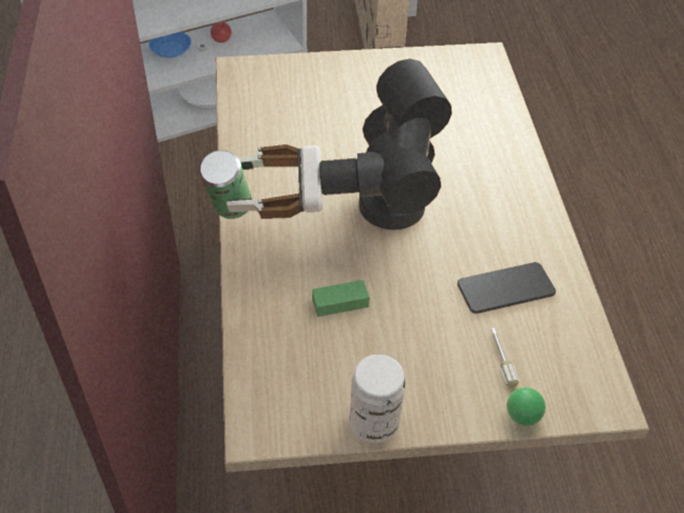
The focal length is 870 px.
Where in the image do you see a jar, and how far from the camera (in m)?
(376, 399), 1.195 m

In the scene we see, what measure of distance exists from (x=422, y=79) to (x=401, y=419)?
0.530 m

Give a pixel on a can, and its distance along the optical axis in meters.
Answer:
(223, 181), 1.352 meters

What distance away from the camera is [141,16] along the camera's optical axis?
2.502m

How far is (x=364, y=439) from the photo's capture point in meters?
1.280

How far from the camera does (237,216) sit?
4.763ft

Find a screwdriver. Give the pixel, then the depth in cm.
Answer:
[506, 364], 136.1 cm

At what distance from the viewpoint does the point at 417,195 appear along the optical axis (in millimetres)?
1381

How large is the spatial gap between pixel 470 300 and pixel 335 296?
0.741ft

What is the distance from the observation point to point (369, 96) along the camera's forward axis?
1.807m

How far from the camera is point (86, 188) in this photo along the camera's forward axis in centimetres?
116.3

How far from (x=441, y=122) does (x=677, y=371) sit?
1171 mm

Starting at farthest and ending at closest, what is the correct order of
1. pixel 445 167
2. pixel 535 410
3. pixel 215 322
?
pixel 215 322 → pixel 445 167 → pixel 535 410

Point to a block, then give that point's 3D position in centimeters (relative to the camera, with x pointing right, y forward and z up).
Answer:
(340, 298), at (-0.3, 142.7, -6.9)

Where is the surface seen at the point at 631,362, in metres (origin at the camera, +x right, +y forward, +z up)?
(0.731, 2.233, -0.269)

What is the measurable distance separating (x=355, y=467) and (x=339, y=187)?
0.871 m

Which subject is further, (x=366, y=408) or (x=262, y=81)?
(x=262, y=81)

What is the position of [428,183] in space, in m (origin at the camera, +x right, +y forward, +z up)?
(0.134, 1.369, 0.114)

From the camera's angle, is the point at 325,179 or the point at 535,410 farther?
the point at 325,179

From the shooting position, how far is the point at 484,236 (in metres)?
1.560

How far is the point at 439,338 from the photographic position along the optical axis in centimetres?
141.4
